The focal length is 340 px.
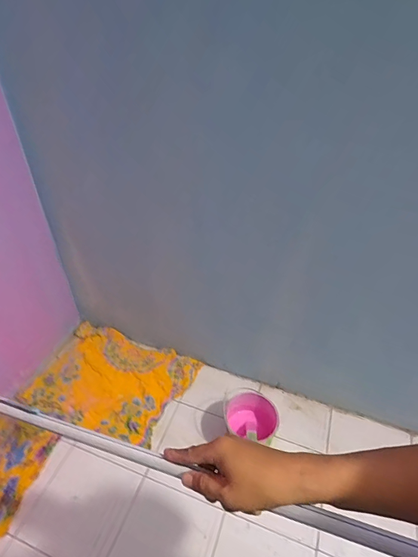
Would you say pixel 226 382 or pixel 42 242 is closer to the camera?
pixel 42 242

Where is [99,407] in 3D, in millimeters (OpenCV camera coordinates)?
(-426, 503, 1328)

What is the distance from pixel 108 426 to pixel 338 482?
111.7 cm

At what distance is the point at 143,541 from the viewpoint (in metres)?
1.00

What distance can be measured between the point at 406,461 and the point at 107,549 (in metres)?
0.99

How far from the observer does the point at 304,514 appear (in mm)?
345

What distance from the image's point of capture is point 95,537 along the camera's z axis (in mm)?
998

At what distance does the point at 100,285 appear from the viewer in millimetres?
1373

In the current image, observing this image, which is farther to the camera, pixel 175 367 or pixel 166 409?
pixel 175 367

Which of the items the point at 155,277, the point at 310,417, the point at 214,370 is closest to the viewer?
the point at 155,277

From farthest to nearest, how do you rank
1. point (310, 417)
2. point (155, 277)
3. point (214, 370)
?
point (214, 370) > point (310, 417) > point (155, 277)

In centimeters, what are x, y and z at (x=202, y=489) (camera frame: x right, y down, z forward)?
(-0.8, 23.4, 37.8)

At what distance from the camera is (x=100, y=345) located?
1537 millimetres

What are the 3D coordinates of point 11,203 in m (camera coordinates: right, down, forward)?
(-0.648, -0.247, 1.118)

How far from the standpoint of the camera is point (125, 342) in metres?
1.56

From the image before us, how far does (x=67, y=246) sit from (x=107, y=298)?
26.8cm

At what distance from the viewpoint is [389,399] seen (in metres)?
1.21

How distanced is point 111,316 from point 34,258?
0.41 meters

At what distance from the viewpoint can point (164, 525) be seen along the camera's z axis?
1014 mm

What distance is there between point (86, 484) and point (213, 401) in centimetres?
52.8

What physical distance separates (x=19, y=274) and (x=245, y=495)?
1.18 metres

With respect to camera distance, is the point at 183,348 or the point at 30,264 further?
the point at 183,348

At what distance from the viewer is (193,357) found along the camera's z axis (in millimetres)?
1481
